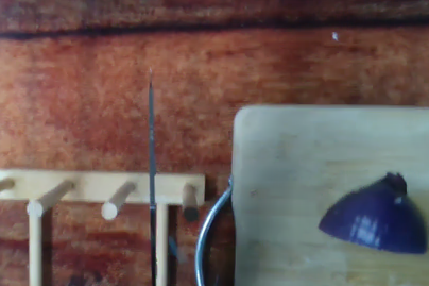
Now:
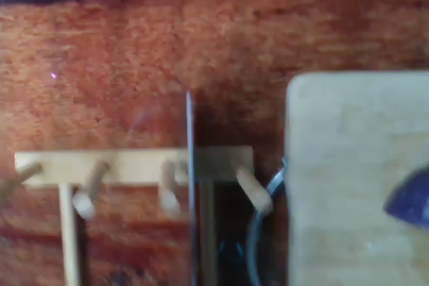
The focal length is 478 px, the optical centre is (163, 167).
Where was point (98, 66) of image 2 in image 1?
[68, 94]
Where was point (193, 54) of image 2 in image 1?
[153, 86]
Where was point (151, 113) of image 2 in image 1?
[113, 135]
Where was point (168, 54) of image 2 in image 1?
[130, 86]
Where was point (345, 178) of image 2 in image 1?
[282, 195]
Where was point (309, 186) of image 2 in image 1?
[251, 202]
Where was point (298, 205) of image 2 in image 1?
[241, 219]
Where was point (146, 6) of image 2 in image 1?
[112, 45]
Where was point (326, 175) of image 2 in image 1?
[265, 192]
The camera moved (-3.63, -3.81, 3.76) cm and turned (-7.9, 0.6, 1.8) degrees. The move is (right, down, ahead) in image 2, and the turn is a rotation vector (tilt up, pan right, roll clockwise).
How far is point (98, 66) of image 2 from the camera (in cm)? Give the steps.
Same point in image 1: (68, 94)
Lens distortion: small
Without the rotation = (68, 94) rotated by (7.9, -0.6, -1.8) degrees = (56, 28)
Disparity in x = 56 - 98 = -42 px
Pixels from centre = 56 - 163 = -107 px
Depth = (focal length * move right - pixels from centre * move ahead) / disparity = (478 * (-3.63) - (-107) * 3.76) / (-42) = (-1735.14 - (-402.32)) / (-42) = -1332.82 / (-42) = 31.7 cm
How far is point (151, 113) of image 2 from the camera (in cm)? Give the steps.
Same point in image 1: (113, 135)
Lens distortion: small
Without the rotation = (113, 135) rotated by (7.9, -0.6, -1.8) degrees = (105, 69)
Disparity in x = 105 - 151 = -46 px
Pixels from centre = 105 - 163 = -58 px
Depth = (focal length * move right - pixels from centre * move ahead) / disparity = (478 * (-3.63) - (-58) * 3.76) / (-46) = (-1735.14 - (-218.08)) / (-46) = -1517.06 / (-46) = 33.0 cm
